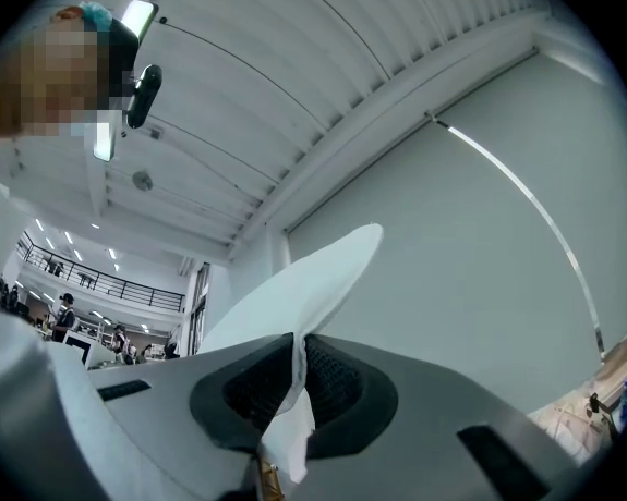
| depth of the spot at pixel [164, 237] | 1.64 m |
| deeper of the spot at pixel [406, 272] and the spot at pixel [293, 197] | The spot at pixel [293, 197] |
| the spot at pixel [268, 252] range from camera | 1.55 m |
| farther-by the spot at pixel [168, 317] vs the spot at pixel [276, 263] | 3.13 m |
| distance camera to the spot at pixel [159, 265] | 5.11 m |
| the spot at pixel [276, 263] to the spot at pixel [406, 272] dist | 1.08 m |
